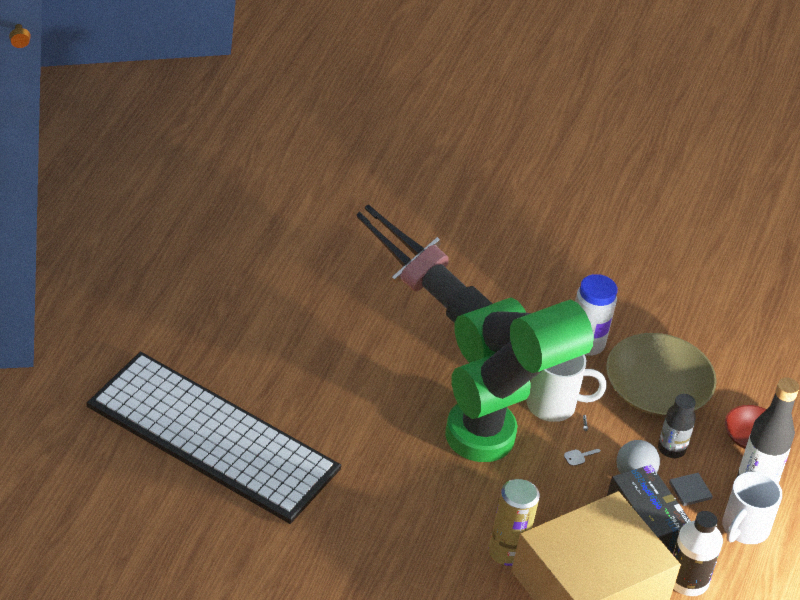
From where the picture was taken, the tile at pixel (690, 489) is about 3.75 metres away.
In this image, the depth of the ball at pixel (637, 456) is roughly 3.71 metres.
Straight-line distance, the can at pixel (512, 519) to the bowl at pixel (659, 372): 0.48 metres.
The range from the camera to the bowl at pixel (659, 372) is 3.91 metres.
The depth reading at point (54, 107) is 4.18 metres.
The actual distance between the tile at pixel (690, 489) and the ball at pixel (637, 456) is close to 0.10 metres.
